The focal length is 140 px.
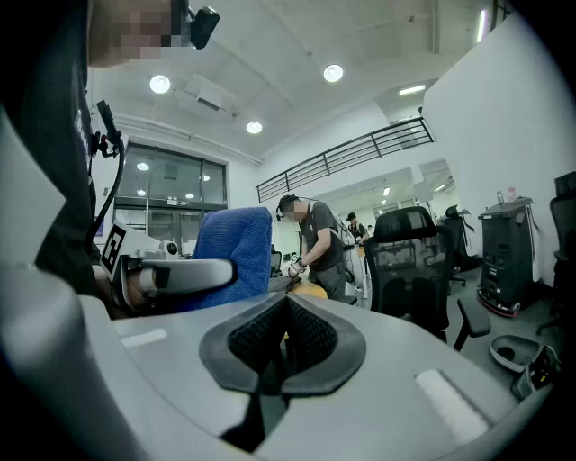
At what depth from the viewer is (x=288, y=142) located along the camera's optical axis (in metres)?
4.78

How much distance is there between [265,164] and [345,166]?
3438 mm

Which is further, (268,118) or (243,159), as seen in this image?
(243,159)

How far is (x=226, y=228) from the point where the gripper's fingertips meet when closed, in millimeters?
75

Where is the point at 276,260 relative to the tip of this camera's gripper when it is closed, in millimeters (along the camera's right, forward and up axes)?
(-191, 2117, -556)

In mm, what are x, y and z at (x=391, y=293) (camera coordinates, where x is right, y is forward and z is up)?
(592, 616, -399)

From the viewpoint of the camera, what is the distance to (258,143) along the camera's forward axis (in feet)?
15.61

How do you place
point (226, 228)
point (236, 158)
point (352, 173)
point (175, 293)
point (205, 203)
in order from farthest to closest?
point (236, 158), point (205, 203), point (352, 173), point (226, 228), point (175, 293)

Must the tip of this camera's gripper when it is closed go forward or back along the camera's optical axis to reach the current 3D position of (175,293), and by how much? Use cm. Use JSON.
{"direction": "back", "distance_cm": 2.1}

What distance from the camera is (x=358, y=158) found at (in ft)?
10.88

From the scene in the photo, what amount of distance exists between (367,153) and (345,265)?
3.45 metres

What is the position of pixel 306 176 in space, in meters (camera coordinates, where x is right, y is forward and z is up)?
(0.588, 4.297, 1.589)

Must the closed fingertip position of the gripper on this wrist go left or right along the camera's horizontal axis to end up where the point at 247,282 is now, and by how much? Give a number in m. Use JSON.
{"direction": "left", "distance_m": 0.028}

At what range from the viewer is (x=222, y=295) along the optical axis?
3.95 inches

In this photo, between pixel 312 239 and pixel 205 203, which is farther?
pixel 205 203

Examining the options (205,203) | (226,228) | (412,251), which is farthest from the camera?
(205,203)

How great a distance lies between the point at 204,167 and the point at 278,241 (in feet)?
13.14

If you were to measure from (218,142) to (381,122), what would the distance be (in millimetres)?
5250

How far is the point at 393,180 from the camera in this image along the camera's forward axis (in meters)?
3.18

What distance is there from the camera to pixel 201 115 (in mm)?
3027

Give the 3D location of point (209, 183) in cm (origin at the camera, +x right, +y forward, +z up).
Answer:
(-282.2, 432.8, 146.4)

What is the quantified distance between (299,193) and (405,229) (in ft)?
13.23

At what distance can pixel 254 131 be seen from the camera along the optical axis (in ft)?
13.16

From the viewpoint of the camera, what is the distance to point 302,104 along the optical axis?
10.907 ft

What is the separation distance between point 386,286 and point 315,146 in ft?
14.72

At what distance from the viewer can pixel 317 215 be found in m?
1.12

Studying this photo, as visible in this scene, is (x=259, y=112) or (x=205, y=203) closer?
(x=259, y=112)
